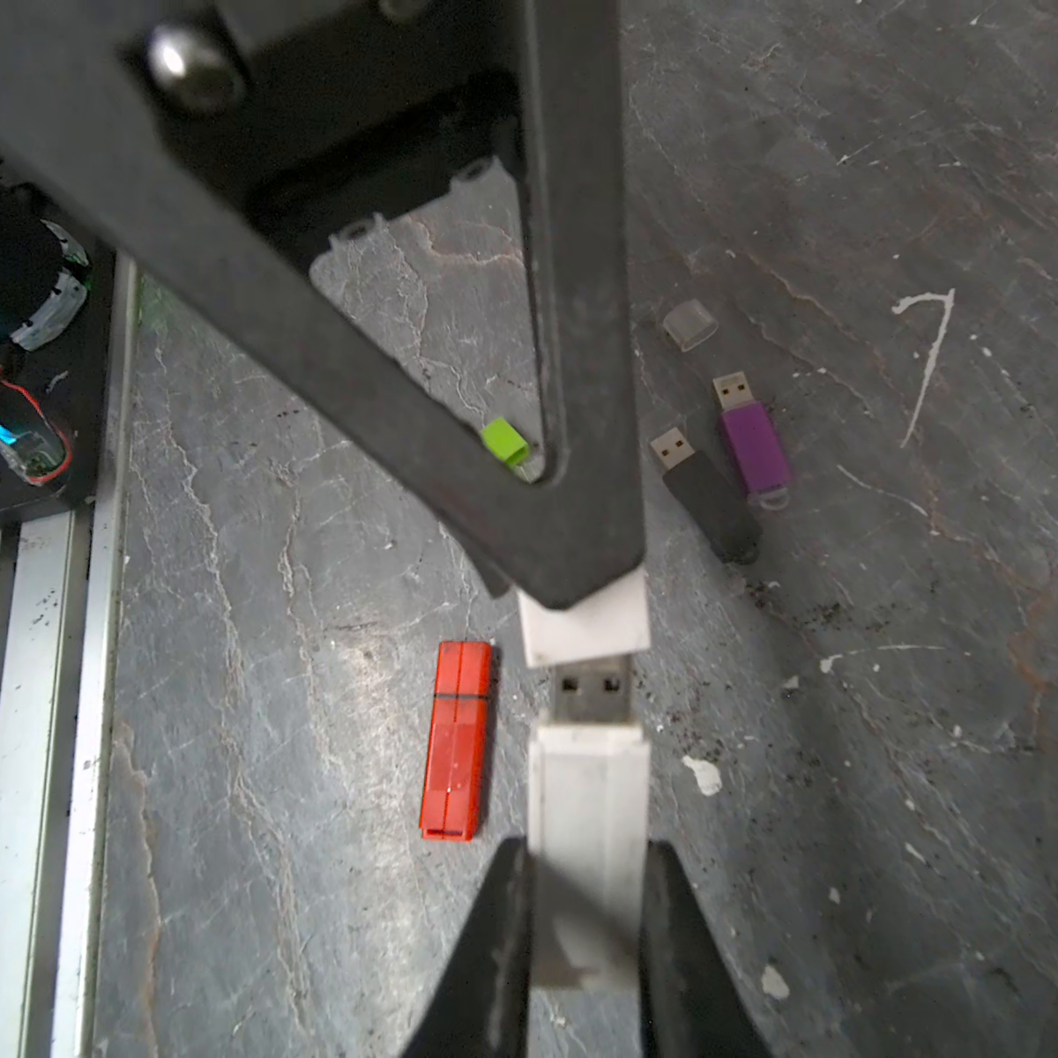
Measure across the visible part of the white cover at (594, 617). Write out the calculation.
True size ≈ 1.8 cm
Endpoints: (521, 629), (648, 609)
Size in the image = √((648 - 521)² + (629 - 609)²) = 129 px
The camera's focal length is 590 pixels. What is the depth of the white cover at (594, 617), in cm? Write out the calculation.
Depth = focal length · true size / size in the image = 590 · 1.8 / 129 = 8.2 cm
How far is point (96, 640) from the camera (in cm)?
21.4
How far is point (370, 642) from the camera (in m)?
0.205
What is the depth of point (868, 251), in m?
0.243
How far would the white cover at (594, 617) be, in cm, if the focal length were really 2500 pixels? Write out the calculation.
Depth = focal length · true size / size in the image = 2500 · 1.8 / 129 = 34.9 cm
